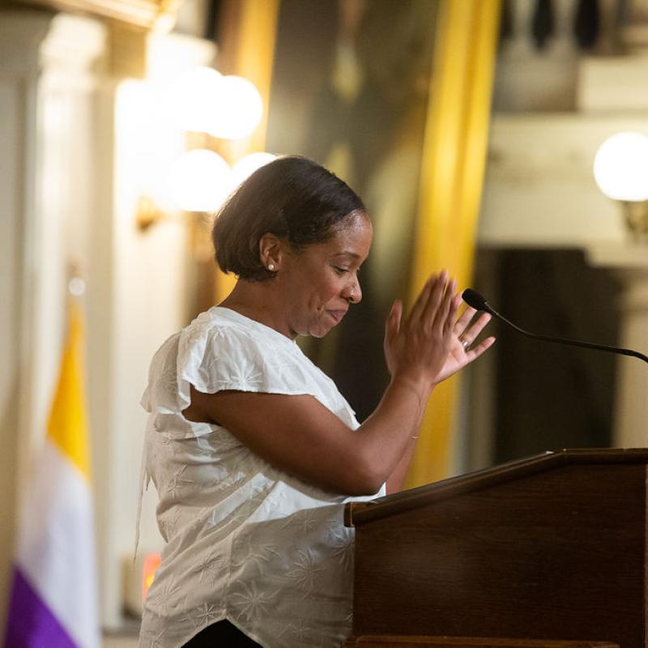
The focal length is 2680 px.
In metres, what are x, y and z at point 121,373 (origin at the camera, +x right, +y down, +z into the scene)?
(-0.88, 0.21, 11.68)

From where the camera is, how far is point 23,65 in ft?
35.7

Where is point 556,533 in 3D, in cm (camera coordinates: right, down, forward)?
(34, 30, 391)

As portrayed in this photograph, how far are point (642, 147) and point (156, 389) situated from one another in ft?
24.7

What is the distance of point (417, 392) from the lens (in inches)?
174

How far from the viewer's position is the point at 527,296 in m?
14.3

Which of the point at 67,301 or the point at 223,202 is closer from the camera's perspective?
the point at 223,202

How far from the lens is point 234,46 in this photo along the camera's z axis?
42.9ft

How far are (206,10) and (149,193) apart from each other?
1486 mm

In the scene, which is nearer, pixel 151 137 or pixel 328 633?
pixel 328 633

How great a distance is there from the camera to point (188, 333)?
4.52m

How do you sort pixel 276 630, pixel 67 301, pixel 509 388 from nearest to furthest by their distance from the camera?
pixel 276 630 → pixel 67 301 → pixel 509 388

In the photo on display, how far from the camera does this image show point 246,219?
4703 millimetres

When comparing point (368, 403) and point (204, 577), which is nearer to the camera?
point (204, 577)

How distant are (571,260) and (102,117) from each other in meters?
3.43

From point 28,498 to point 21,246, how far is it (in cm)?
119

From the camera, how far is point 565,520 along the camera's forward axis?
12.8 feet

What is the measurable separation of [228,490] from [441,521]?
1.70ft

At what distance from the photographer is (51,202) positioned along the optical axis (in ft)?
36.7

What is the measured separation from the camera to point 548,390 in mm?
14555

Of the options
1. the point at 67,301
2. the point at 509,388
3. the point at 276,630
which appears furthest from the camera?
the point at 509,388

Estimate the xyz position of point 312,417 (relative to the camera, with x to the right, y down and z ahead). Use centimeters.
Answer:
(-2, 15, 428)

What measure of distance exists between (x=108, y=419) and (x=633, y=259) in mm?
2522
